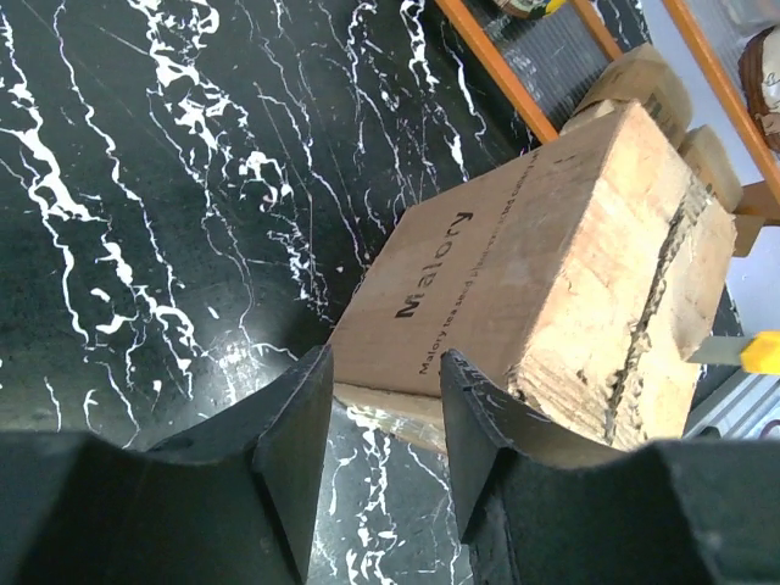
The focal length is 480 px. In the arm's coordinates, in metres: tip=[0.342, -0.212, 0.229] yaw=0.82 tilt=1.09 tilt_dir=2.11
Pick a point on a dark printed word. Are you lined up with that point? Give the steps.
Dark printed word: at (433, 262)
Spot straight below the gripper: (242, 364)
Gap right in the picture: about 0.090 m
Gap up in the picture: about 0.063 m
Picture right, in the arm's axes = (cos(yaw), sin(yaw)) = (cos(0.82), sin(0.82)) = (0.682, 0.731)
Picture up, in the arm's axes = (-sin(yaw), cos(yaw)) = (-0.731, 0.682)
Move = gap right * picture right + gap up * picture up = 0.090 * (0.682, 0.731) + 0.063 * (-0.731, 0.682) = (0.015, 0.109) m
Target = tip + move = (0.342, -0.212) + (0.015, 0.109) = (0.357, -0.103) m
Distance to move = sqrt(0.015^2 + 0.109^2) = 0.110 m
Lined up (within 0.02 m)? 0.110 >= 0.02, so no
